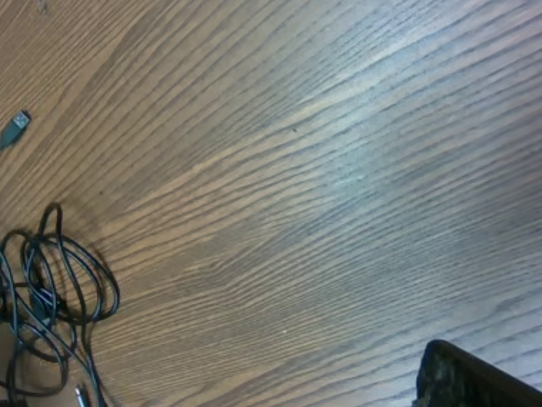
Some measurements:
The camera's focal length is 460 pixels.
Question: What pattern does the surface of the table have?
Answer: Dark, streaky wood grain lines

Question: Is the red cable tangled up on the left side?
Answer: The tangled cable is black, not red.

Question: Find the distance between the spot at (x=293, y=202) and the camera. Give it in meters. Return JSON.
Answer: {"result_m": 0.331}

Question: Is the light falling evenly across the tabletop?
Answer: No, there is a pale, soft glare on the upper right part of it.

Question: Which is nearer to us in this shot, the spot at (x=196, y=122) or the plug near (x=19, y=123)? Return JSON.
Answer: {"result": "spot at (x=196, y=122)"}

